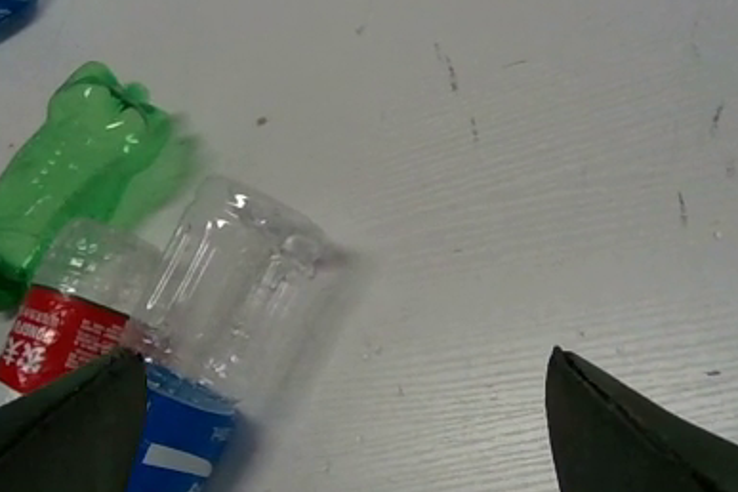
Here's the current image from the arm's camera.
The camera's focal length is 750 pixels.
For it to be horizontally centred in the picture, the blue label at (187, 435) would have to travel to the right.
Left/right direction to push the red label at (60, 332) to the blue label at (187, 435): right.
Considering only the image's vertical axis, the way the blue label at (187, 435) lies from the red label at (60, 332) is down.
To avoid the green bottle at (105, 159), the gripper should sidestep right.
Toward the blue label at (187, 435), the green bottle at (105, 159) must move in the image in this vertical direction: down.
